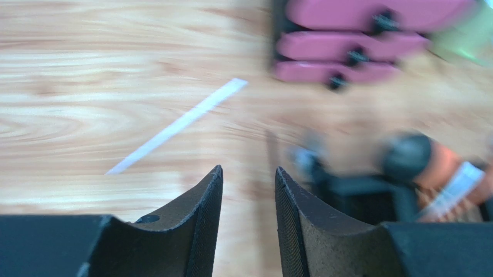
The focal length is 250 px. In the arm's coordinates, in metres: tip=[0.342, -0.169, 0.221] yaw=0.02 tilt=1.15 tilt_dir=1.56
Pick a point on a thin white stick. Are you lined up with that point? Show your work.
Thin white stick: pixel (235, 85)
Where the gripper would land if lowered straight down: (239, 195)
Error right in the picture ≈ -0.009 m
Error up in the picture ≈ 0.168 m
Picture right, in the arm's axes = (cos(yaw), sin(yaw)) = (cos(0.02), sin(0.02)) = (1.000, 0.020)
Picture up, in the arm's axes = (-sin(yaw), cos(yaw)) = (-0.020, 1.000)
Move = error right × picture right + error up × picture up = -0.009 × (1.000, 0.020) + 0.168 × (-0.020, 1.000) = (-0.012, 0.168) m
Goal = tip + move = (0.342, -0.169) + (-0.012, 0.168) = (0.330, -0.001) m
Distance to move = √((-0.012)² + 0.168²) = 0.168 m
Lined up (within 0.02 m)? 0.168 ≥ 0.02, so no
